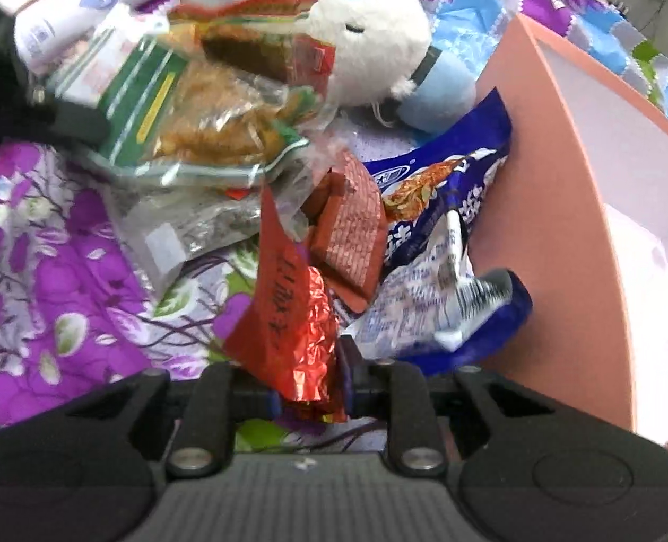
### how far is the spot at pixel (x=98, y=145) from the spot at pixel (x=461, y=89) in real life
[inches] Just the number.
8.9

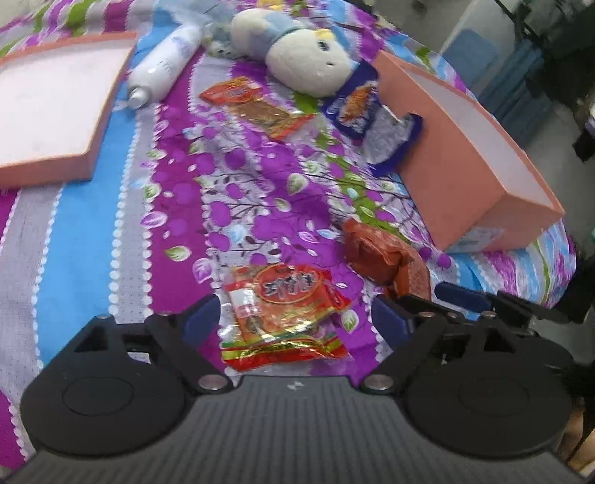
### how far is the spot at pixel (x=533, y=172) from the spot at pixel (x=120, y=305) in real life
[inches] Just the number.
25.9

